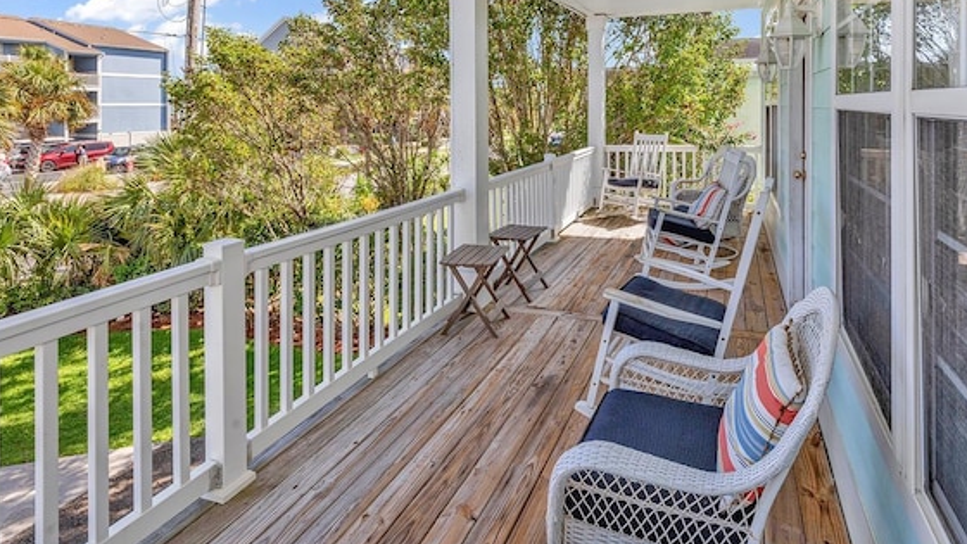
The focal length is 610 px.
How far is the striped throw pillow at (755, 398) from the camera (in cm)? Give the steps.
Endpoints: (791, 336), (718, 471)
Actual size ~ 38.2 cm
Size in the image = sqrt((791 - 718)**2 + (471 - 336)**2) = 153 px
Depth = focal length * actual size / size in the image = 610 * 38.2 / 153 = 152.3 cm
